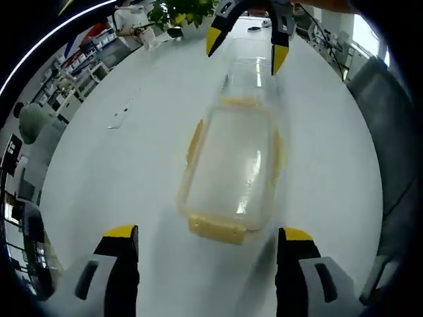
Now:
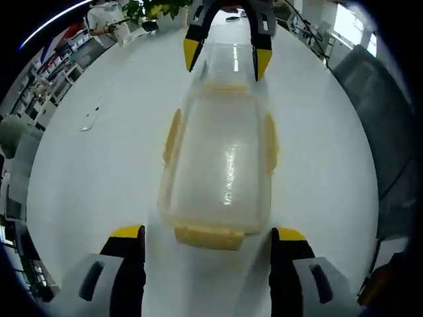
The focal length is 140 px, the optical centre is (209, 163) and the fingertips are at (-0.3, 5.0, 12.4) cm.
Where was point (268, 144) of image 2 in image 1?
[274, 156]
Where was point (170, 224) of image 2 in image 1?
[186, 216]
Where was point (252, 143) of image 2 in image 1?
[263, 153]
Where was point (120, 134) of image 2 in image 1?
[147, 136]
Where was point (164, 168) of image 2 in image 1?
[185, 169]
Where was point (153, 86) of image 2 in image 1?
[178, 95]
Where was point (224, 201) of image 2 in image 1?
[233, 200]
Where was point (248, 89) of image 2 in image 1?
[264, 104]
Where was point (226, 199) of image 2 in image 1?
[235, 199]
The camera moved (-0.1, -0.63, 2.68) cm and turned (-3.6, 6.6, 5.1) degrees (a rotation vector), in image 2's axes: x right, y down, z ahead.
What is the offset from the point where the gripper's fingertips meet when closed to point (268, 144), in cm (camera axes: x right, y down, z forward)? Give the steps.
In image 1: (274, 156)
Lens distortion: too large to triangulate
Estimated depth ≈ 15.4 cm
Right of the camera ≈ 6.9 cm
Down from the camera ≈ -2.2 cm
From the fingertips = (right, down, depth) − fingertips = (6.9, -2.2, 15.4) − (-0.3, 5.0, 12.4) = (7.2, -7.2, 3.0) cm
If I closed now, would that point be between the fingertips? no
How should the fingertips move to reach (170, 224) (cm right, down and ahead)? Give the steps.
In image 1: (186, 216)
Lens distortion: too large to triangulate
Estimated depth ≈ 13.3 cm
Right of the camera ≈ -4.0 cm
Down from the camera ≈ 6.3 cm
From the fingertips = (right, down, depth) − fingertips = (-4.0, 6.3, 13.3) − (-0.3, 5.0, 12.4) = (-3.7, 1.3, 0.9) cm
If I closed now, would that point be between the fingertips? maybe
